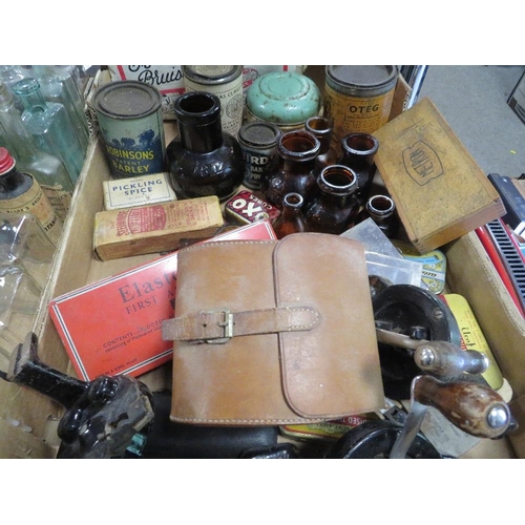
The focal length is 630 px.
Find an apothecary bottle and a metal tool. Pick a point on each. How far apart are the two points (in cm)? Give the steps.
Apothecary bottle: pixel (203, 150), depth ≈ 71.6 cm
Metal tool: pixel (86, 405), depth ≈ 54.4 cm
Difference in the image plane ≈ 26.5 cm
Depth difference = 71.6 − 54.4 = 17.2 cm
Distance = √(difference in the image plane² + depth difference²) = √(26.5² + 17.2²) = 31.6 cm
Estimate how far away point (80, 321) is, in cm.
62.4
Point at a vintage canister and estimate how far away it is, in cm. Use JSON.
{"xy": [131, 127], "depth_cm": 71.4}
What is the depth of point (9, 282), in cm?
64.4
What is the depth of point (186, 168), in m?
0.72
